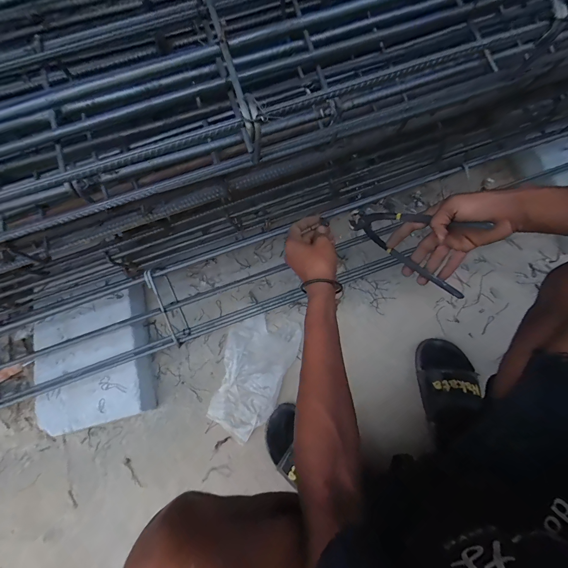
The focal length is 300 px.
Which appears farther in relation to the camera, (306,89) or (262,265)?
(262,265)

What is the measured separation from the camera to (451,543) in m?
0.268

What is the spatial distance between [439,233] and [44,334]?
2.403ft

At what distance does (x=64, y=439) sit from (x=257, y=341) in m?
0.445

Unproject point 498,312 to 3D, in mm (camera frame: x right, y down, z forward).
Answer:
(463, 62, 657)

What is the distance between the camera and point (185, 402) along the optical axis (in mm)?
635

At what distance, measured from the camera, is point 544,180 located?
0.662m

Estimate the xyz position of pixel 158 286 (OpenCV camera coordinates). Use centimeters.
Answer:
(-27.4, 0.6, 66.8)

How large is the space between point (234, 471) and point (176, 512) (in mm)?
373

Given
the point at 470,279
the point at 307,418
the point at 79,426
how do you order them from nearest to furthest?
the point at 307,418, the point at 79,426, the point at 470,279

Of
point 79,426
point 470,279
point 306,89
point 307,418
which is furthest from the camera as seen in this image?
point 470,279

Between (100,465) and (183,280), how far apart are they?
40.7 cm

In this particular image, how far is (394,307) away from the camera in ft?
2.201

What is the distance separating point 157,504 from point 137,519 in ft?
0.139

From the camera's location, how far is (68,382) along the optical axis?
1.904 ft

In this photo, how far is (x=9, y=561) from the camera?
1.874 feet

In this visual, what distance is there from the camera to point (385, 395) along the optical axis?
2.000 feet

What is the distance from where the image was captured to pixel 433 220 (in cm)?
40.3

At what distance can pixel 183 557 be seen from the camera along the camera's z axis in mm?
217

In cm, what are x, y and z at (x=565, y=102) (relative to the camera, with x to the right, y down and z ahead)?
(57.4, -37.0, 62.1)

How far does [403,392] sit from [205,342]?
0.423m

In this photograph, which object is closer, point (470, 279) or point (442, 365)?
point (442, 365)
